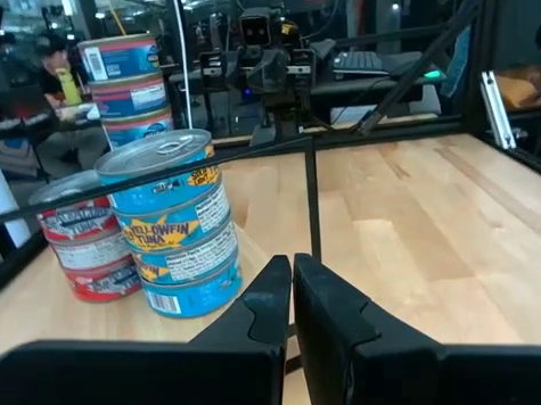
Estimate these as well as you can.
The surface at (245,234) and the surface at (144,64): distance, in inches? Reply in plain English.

The Euclidean distance from the surface at (245,234) to the surface at (144,64) measures 9.1 inches.

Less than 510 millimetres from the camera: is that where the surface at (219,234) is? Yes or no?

Yes

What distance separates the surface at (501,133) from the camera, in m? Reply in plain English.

From the viewpoint of this photo, the surface at (501,133) is 0.646 metres away.

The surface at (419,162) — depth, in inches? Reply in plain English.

The surface at (419,162) is at a depth of 24.5 inches.

